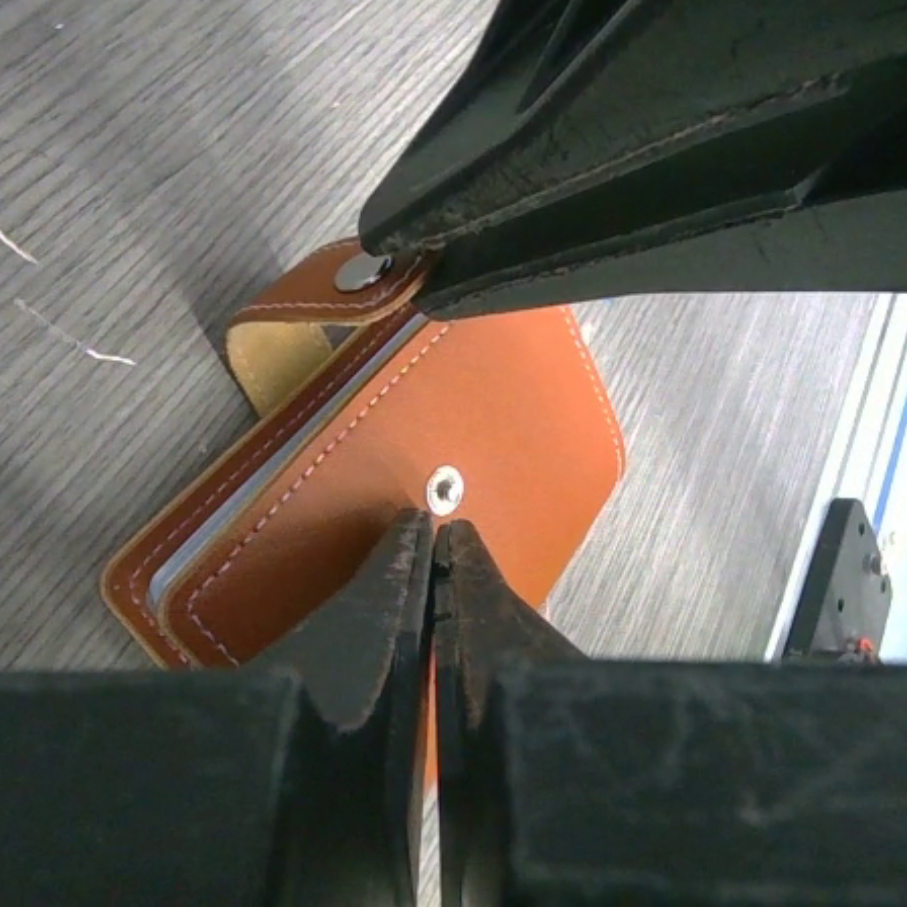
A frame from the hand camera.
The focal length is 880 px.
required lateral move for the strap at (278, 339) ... left
